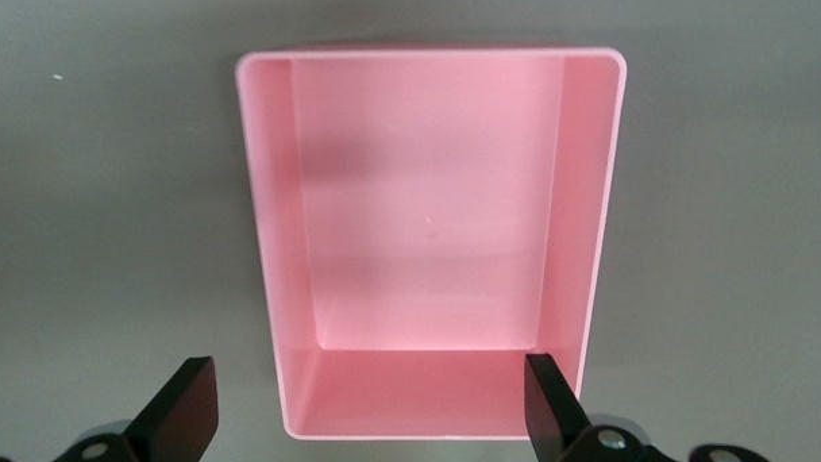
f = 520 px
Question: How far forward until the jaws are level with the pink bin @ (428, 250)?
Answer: Approximately 12.2 inches

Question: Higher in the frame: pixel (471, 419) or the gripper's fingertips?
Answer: The gripper's fingertips

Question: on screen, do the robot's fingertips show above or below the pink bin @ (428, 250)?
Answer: Below

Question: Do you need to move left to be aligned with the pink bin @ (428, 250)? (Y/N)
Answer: N

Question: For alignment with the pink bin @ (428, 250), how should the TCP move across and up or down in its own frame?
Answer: Right by 1.4 inches, then down by 1.9 inches

